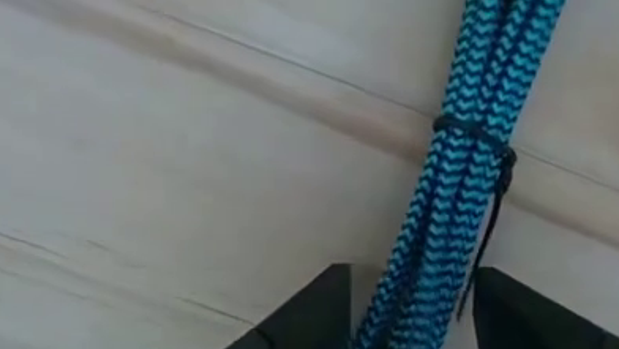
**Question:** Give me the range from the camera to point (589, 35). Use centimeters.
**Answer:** 10.5

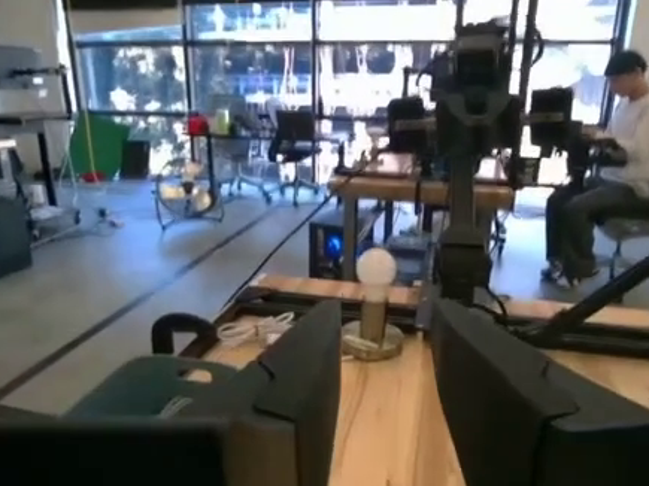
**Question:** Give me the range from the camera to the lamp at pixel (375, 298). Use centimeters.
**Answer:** 72.5

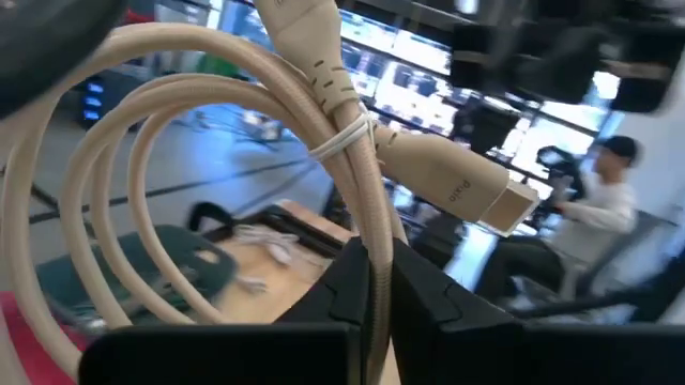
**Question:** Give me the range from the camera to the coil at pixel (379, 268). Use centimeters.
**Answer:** 8.7

